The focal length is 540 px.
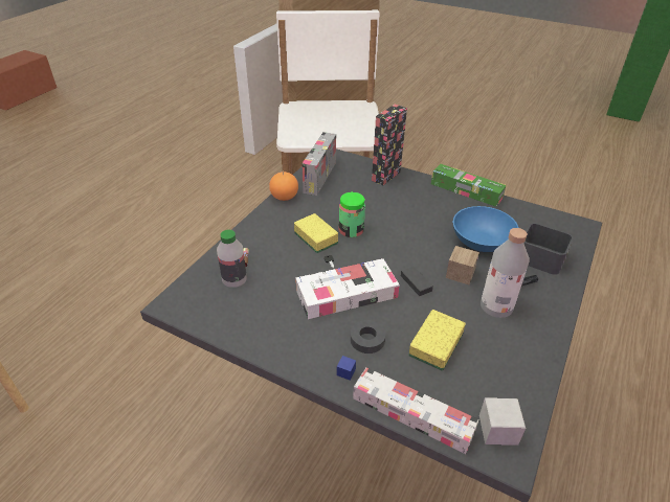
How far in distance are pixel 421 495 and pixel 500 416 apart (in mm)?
816

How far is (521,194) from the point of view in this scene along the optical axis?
269.7 cm

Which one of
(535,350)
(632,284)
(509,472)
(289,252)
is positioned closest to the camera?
(509,472)

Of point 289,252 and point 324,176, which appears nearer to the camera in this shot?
point 289,252

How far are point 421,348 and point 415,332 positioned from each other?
0.246ft

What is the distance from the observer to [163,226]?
8.097 ft

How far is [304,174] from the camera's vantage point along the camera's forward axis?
1.362 metres

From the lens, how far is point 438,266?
1.191 m

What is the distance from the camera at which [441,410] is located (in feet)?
2.852

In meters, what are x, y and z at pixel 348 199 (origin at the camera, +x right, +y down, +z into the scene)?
(0.029, -0.118, 1.218)

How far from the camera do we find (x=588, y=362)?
190.0cm

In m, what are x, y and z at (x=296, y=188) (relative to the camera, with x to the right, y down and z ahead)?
(-0.097, -0.158, 1.353)

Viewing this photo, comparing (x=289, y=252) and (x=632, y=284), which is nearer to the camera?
(x=289, y=252)

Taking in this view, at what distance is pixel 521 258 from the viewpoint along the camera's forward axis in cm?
98.7

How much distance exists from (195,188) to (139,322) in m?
0.905

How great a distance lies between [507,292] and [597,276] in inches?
56.28

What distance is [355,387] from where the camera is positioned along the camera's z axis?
0.902 m
